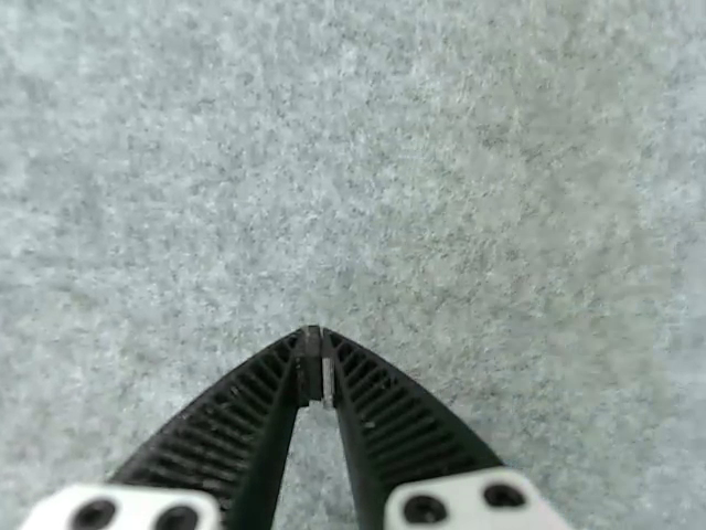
1. Which of the two, the spot at (350, 420) or the spot at (199, 243), is further from the camera?
[a] the spot at (350, 420)
[b] the spot at (199, 243)
[b]
2. What's the range from the camera to the bare table @ (441, 166)?
[a] 76 mm
[b] 131 mm
[b]
3. Need the closer of the spot at (384, 318) and the spot at (266, 372) to the camera.
[a] the spot at (384, 318)
[b] the spot at (266, 372)
[b]
4. Could you estimate how far the spot at (59, 384) is from the camera?
[a] 122 mm
[b] 175 mm
[c] 85 mm
[a]
5. Distance from the bare table @ (441, 166) to the spot at (266, 372)?
[a] 19 mm
[b] 10 mm
[c] 69 mm
[d] 36 mm
[c]
6. Tell me how far it is between the spot at (195, 118) and the spot at (384, 318).
[a] 69 mm
[b] 17 mm
[c] 43 mm
[d] 27 mm
[a]
